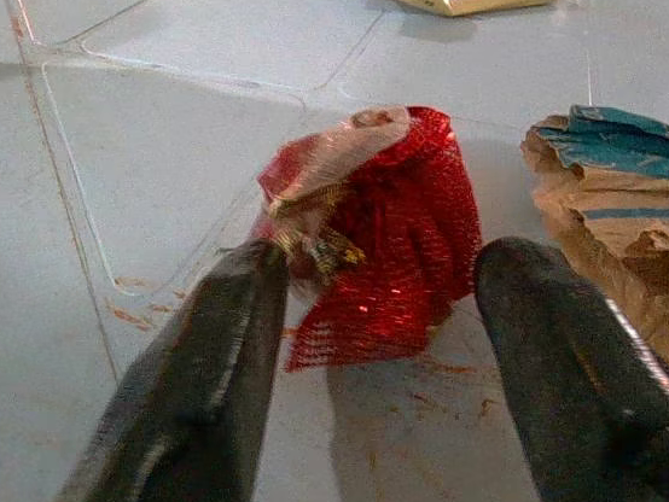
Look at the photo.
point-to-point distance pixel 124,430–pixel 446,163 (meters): 0.087
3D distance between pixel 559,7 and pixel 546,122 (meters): 0.202
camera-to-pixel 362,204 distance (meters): 0.116
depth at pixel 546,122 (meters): 0.148
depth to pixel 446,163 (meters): 0.117
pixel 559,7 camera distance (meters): 0.298
